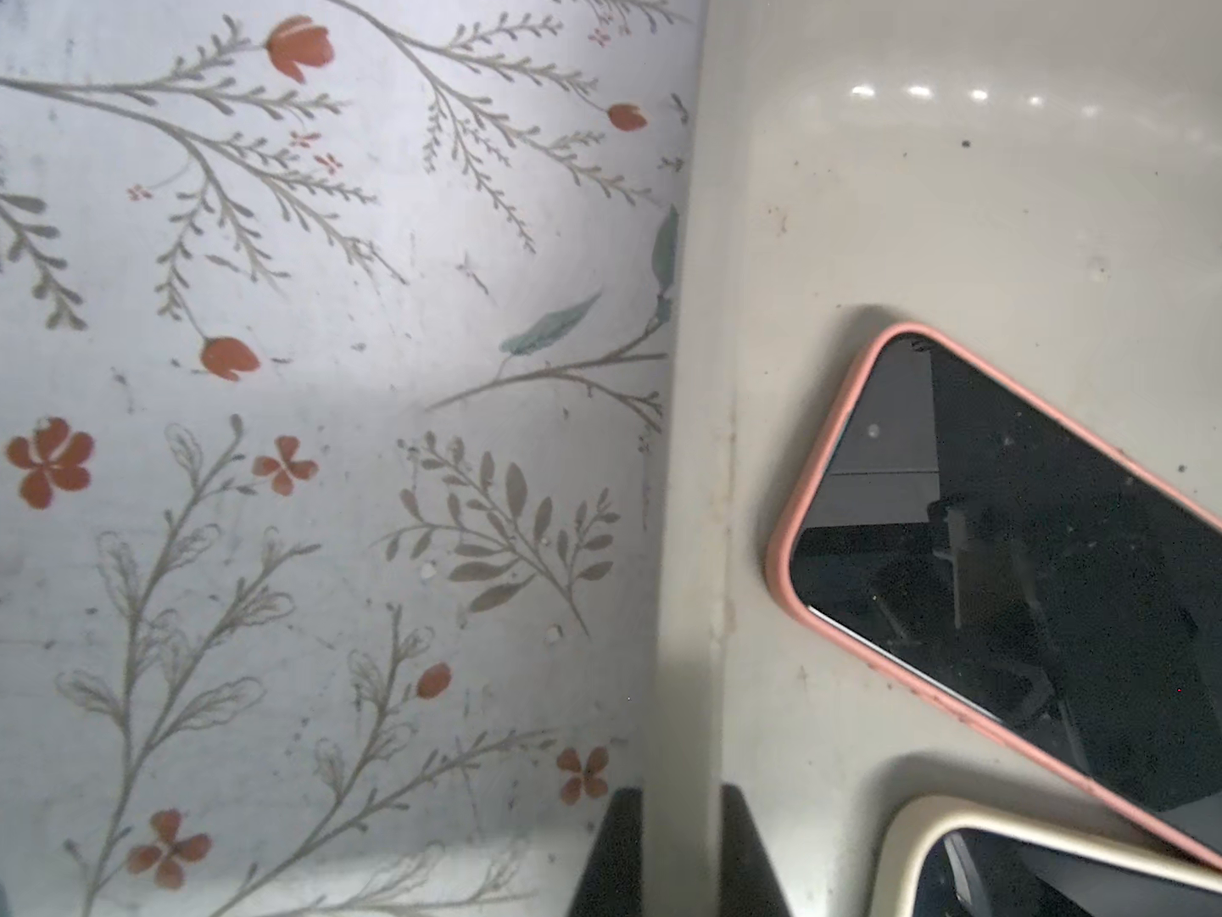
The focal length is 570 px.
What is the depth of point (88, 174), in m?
0.129
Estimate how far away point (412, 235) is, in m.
0.138
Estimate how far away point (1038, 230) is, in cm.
14.8
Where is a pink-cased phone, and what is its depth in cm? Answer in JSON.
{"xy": [779, 550], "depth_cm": 12.5}
